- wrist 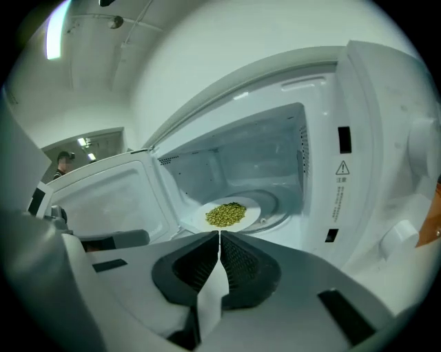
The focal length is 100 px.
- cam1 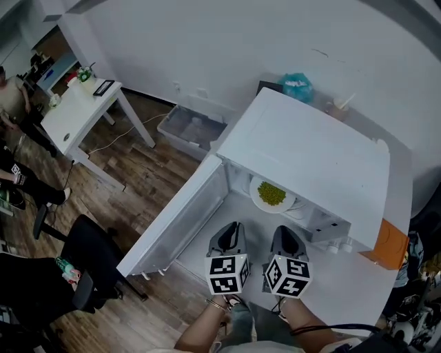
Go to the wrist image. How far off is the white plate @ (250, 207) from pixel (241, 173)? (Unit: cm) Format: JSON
{"answer_cm": 21.8}
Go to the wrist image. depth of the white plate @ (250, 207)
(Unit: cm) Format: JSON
{"answer_cm": 22.6}
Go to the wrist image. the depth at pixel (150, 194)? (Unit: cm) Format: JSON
{"answer_cm": 22.2}
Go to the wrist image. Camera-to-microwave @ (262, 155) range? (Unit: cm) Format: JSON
{"answer_cm": 35.2}
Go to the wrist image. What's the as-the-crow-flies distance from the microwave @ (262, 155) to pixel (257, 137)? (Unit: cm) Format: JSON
{"answer_cm": 6.6}
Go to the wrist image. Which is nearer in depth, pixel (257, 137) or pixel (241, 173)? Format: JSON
{"answer": "pixel (257, 137)"}
